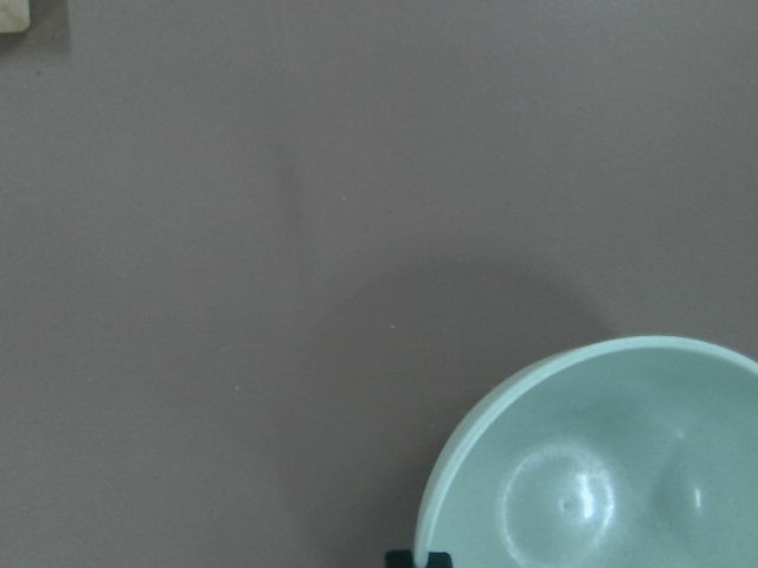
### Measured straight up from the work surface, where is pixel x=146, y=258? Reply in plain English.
It's 0.0 cm up.

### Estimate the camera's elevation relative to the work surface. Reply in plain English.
The camera is at 20.6 cm.

